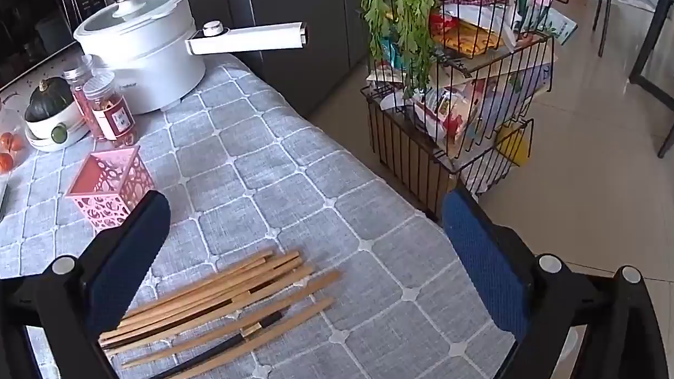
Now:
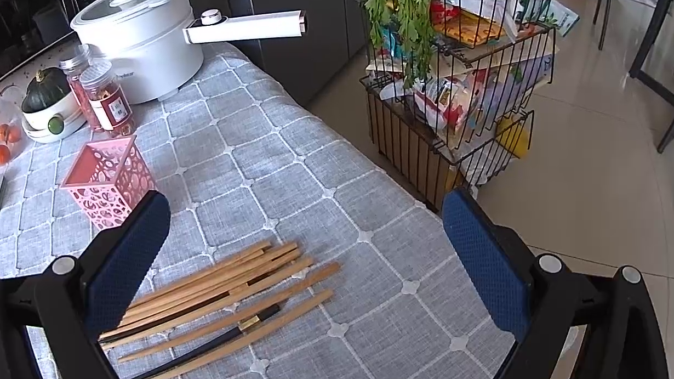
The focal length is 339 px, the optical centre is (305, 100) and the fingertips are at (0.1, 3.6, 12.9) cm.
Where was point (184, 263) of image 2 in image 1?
[187, 271]
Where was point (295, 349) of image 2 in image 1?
[296, 355]
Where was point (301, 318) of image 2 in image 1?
[303, 325]
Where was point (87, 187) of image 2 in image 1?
[92, 197]
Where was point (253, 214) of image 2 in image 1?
[255, 223]
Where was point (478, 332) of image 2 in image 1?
[477, 338]
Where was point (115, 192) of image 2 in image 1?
[119, 201]
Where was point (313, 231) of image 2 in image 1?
[314, 240]
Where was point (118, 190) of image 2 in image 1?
[122, 199]
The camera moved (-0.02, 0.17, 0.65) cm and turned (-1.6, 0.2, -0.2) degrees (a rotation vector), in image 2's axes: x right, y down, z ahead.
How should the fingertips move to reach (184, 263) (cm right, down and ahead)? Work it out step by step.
In image 1: (187, 271)
Lens distortion: too large to triangulate
Depth: about 30.6 cm
Right of the camera: about -12.6 cm
Down from the camera: about 17.0 cm
Offset = (right, down, depth) - fingertips = (-12.6, 17.0, 30.6) - (0.1, 3.6, 12.9) = (-12.7, 13.4, 17.7) cm
Would the fingertips close on that exact spot? no
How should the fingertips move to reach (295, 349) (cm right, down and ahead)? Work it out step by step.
In image 1: (296, 355)
Lens distortion: too large to triangulate
Depth: about 22.0 cm
Right of the camera: about -0.9 cm
Down from the camera: about 20.3 cm
Offset = (right, down, depth) - fingertips = (-0.9, 20.3, 22.0) - (0.1, 3.6, 12.9) = (-1.0, 16.7, 9.1) cm
Would the fingertips close on that exact spot? no
